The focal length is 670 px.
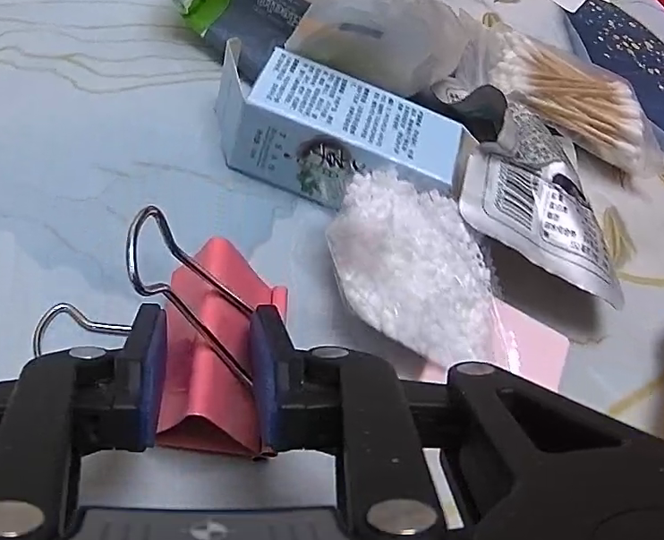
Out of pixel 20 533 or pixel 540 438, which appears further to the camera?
pixel 540 438

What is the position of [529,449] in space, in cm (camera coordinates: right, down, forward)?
(2.4, 2.2, 7.8)

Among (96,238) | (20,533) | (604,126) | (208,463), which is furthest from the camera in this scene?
(604,126)

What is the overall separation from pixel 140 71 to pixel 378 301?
0.132 m

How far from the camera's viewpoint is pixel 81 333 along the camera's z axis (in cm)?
17.7

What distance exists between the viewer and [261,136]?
0.684 feet

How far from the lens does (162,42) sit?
0.253 m

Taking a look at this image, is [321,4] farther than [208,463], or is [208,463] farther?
[321,4]

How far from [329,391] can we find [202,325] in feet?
0.171

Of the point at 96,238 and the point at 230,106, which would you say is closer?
the point at 96,238

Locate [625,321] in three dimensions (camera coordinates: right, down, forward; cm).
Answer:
(11.1, 2.2, 23.7)

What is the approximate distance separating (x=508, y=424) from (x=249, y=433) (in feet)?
0.277

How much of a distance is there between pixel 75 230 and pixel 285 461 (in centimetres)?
9.3

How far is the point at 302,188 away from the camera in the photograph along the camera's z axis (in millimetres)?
222

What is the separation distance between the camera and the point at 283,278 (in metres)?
0.206

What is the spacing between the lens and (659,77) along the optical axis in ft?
1.169

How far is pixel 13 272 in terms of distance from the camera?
180 millimetres

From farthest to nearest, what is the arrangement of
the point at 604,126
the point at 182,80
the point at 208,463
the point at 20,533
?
the point at 604,126 > the point at 182,80 > the point at 208,463 > the point at 20,533

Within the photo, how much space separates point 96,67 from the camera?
9.25 inches

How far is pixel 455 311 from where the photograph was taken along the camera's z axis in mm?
191

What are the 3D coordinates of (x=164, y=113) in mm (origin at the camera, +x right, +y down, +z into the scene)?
(-60, -56, 231)

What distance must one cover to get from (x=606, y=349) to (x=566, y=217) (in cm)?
5.2

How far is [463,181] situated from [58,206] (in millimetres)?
128
